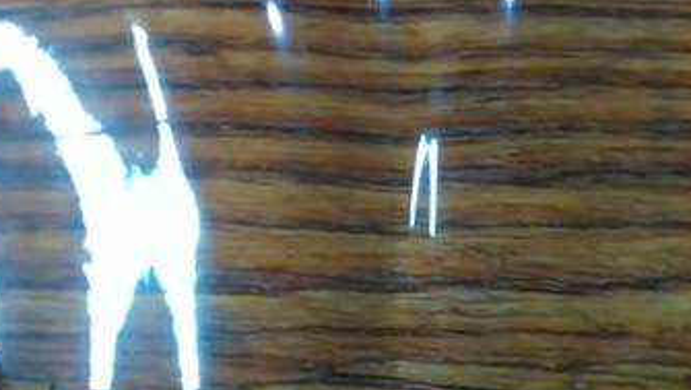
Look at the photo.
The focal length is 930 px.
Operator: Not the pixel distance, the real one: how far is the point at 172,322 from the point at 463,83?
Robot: About 0.163 metres.
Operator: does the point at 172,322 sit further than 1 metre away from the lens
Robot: No.
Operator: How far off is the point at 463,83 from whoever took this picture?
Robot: About 0.404 metres.
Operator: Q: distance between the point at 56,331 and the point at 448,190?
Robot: About 0.182 metres.
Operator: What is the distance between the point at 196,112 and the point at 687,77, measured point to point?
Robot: About 0.214 metres.
